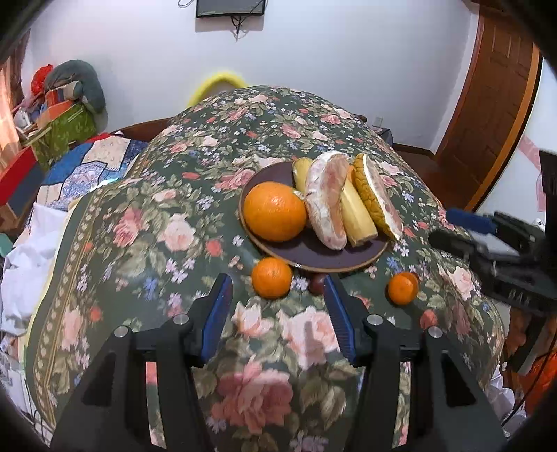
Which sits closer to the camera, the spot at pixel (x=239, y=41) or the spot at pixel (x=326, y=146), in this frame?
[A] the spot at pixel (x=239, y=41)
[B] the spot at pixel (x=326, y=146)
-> [B] the spot at pixel (x=326, y=146)
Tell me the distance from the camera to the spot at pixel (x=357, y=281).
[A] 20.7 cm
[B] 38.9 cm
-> [A] 20.7 cm
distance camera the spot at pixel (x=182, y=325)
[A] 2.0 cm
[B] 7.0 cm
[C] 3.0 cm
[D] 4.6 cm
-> [B] 7.0 cm
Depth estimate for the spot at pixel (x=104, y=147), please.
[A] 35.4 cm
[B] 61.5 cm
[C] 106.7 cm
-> [B] 61.5 cm
